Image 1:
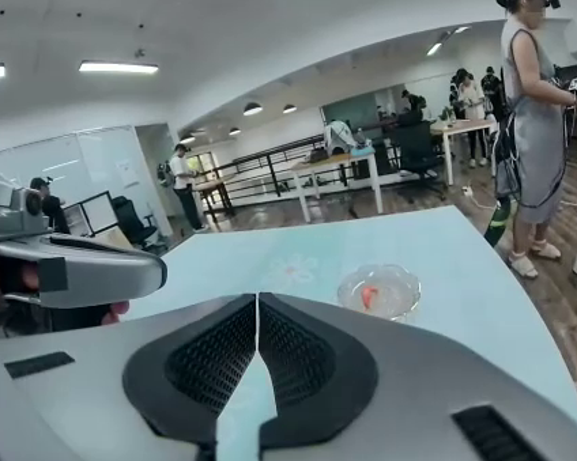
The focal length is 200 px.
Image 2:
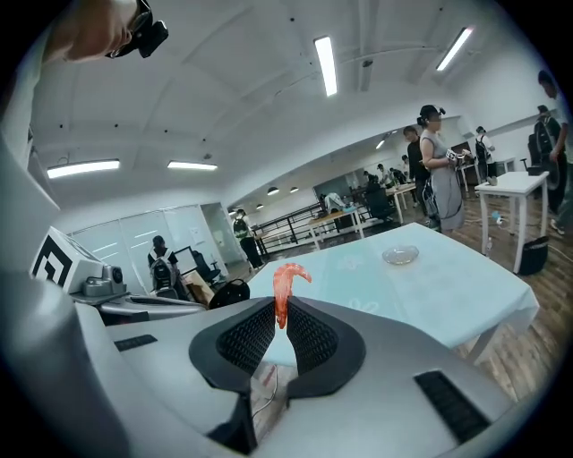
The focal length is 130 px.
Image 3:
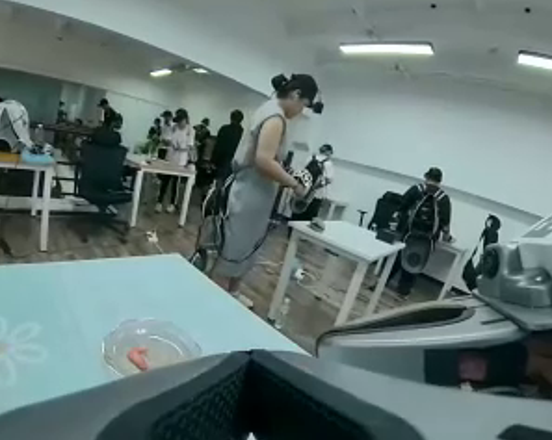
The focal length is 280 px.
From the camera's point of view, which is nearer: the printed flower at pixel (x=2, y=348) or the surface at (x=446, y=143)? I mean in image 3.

The printed flower at pixel (x=2, y=348).

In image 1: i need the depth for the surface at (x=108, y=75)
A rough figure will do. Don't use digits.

Seven feet.

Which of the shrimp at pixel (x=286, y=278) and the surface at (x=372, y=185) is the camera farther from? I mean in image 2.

The surface at (x=372, y=185).

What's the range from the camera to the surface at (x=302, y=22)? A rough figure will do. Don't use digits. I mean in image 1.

Seven feet.

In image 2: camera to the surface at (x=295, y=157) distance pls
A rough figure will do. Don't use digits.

Eleven feet.

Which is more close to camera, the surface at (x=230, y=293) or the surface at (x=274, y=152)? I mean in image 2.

The surface at (x=230, y=293).

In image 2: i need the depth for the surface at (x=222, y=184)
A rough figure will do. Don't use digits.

Fourteen feet.

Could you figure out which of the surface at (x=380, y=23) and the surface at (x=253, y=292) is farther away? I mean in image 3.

The surface at (x=380, y=23).

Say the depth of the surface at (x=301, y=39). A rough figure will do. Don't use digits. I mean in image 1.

Seven feet.

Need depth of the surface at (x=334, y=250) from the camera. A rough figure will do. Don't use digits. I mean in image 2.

Three feet.

